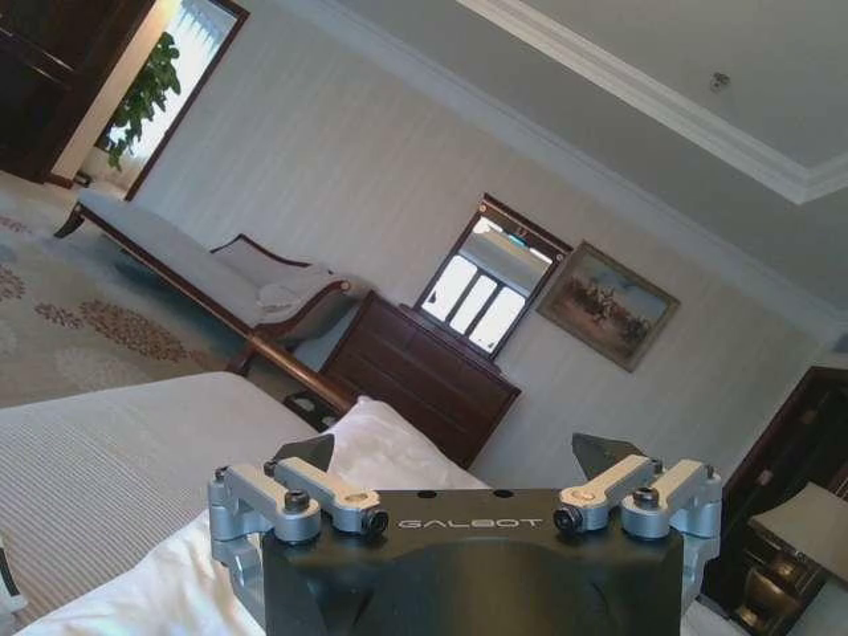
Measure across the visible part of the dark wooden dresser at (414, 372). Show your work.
Actual size ≈ 112.4 cm
Endpoints: (349, 329), (495, 426)
Apparent size = √((495 - 349)² + (426 - 329)²) = 175 px
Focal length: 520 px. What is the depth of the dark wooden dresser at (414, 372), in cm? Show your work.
Depth = focal length · actual size / apparent size = 520 · 112.4 / 175 = 334.0 cm
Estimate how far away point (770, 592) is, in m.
2.325
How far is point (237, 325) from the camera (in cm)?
319.1
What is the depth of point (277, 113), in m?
3.975
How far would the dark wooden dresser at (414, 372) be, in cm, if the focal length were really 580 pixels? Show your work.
Depth = focal length · actual size / apparent size = 580 · 112.4 / 175 = 372.5 cm
